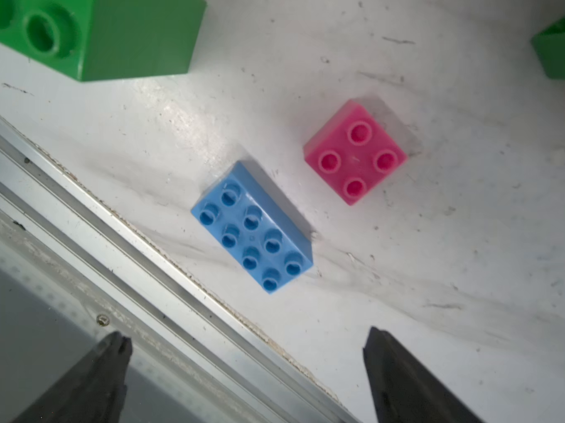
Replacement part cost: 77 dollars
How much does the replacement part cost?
77 dollars
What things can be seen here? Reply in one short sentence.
There are blue, pink and green toy bricks, a metal track and two dark gripper fingers.
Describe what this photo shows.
Several toy building bricks in different colours lie spread out on a pale, scuffed surface. A metal track or frame edge runs diagonally across the lower left, with a grey area beyond it. Two dark gripper fingers reach in from the bottom of the view.
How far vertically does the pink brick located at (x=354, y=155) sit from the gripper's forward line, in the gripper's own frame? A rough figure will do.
up by 5 centimetres
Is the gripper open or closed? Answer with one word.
Open
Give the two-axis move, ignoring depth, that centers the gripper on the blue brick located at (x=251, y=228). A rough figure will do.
right by 0 centimetres, up by 1 centimetre
